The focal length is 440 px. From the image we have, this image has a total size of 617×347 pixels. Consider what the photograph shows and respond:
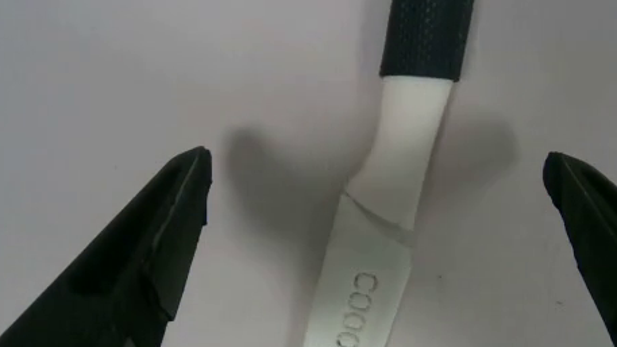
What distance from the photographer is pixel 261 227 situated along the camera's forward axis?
0.151 m

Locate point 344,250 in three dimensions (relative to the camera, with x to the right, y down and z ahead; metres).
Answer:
(0.012, 0.025, 0.142)

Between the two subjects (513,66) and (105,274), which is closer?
(105,274)

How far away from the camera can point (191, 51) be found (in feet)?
0.466

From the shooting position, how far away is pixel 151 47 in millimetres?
143

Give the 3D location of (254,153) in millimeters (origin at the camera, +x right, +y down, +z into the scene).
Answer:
(-17, -7, 146)

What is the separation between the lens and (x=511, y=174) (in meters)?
0.139

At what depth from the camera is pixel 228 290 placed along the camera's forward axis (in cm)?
15.7

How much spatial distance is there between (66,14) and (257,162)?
7.4cm

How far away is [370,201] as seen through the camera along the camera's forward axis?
0.457ft

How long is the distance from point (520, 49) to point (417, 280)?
8.3cm

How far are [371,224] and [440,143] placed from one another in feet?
0.114

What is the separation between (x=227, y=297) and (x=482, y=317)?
0.293 feet

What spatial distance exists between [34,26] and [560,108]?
168 mm

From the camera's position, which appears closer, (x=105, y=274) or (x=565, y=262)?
(x=105, y=274)

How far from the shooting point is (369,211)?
140 millimetres

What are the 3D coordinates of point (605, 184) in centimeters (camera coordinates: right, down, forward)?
(6.9, 0.3, 9.7)

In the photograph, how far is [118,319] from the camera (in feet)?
0.248

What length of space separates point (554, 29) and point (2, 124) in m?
0.180

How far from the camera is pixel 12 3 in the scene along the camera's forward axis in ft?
0.476

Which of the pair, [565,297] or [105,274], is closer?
[105,274]
